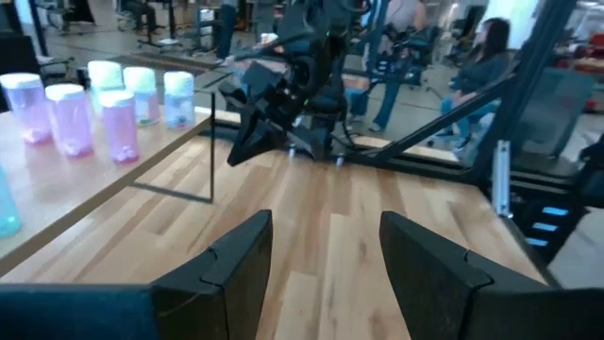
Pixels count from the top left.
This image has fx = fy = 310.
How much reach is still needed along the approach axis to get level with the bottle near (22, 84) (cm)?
17.8
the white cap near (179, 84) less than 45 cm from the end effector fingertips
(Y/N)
Y
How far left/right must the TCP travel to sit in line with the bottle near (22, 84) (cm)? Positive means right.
-25.8
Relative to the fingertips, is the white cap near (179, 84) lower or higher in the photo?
higher
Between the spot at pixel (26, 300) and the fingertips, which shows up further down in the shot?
the spot at pixel (26, 300)
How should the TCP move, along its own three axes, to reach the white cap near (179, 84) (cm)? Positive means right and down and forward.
-15.9, -3.0, 27.8
